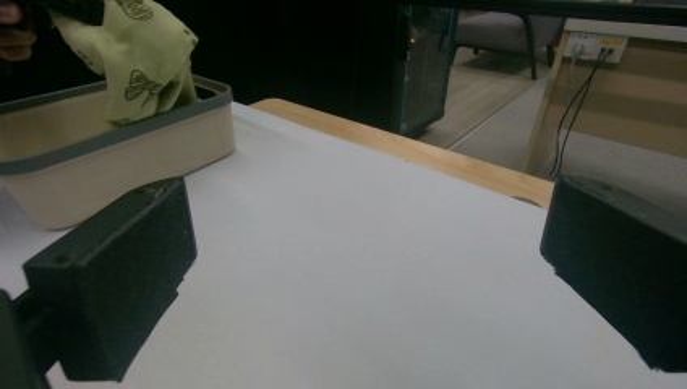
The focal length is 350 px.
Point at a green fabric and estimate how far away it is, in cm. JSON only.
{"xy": [135, 49], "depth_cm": 33.7}
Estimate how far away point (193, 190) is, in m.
0.43
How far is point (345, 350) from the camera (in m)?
0.26
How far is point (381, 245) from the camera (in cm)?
35.0
